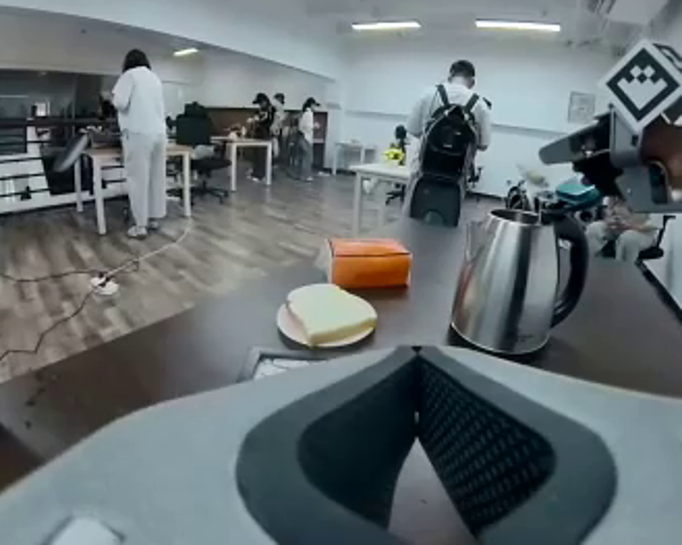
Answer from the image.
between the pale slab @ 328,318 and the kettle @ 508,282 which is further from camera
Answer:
pale slab
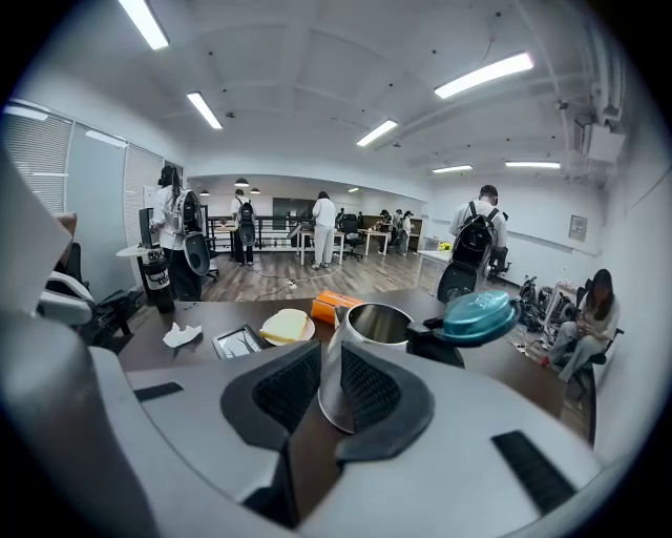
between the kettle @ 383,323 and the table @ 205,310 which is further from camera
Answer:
table
